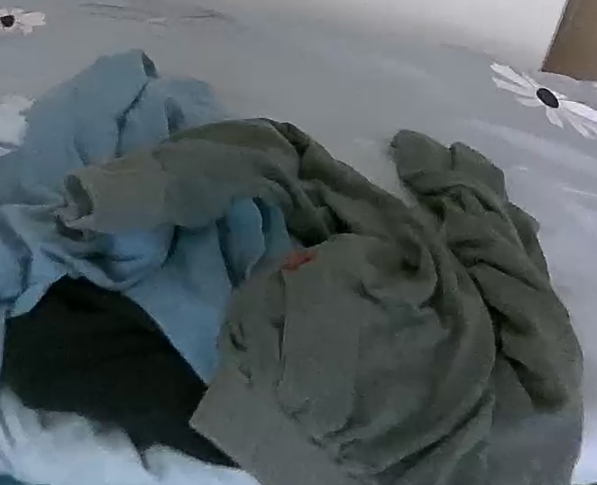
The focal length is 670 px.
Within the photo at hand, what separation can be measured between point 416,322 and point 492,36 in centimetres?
149.3

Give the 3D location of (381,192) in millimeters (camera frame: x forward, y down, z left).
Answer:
(611, -47, -76)

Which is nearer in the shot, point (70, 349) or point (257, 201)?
point (70, 349)

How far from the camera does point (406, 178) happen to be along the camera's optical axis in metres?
0.72

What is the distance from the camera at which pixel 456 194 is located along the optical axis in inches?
24.20

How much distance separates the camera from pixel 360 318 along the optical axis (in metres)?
0.44

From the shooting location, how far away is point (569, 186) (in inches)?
33.79

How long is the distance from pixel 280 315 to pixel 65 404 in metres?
0.14

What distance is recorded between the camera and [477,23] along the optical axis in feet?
5.59

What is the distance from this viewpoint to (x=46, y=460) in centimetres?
37.6

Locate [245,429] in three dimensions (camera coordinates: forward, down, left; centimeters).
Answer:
(36.8, 10.5, 3.0)

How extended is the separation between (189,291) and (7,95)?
490mm

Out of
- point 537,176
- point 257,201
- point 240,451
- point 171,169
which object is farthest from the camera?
point 537,176

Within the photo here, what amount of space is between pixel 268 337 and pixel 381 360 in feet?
0.25

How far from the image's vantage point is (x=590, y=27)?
306.3 cm

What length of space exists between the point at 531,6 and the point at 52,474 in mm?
1728

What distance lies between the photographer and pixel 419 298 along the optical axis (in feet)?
1.54

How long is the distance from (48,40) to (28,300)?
0.68m

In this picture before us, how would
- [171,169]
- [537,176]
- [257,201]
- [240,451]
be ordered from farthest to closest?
[537,176] > [257,201] > [171,169] > [240,451]

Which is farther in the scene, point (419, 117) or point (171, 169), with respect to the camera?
point (419, 117)

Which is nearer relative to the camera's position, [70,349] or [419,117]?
[70,349]

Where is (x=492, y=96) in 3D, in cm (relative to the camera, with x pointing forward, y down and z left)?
(113.3, -26.6, -33.9)

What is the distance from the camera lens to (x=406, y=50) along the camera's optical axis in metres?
1.21
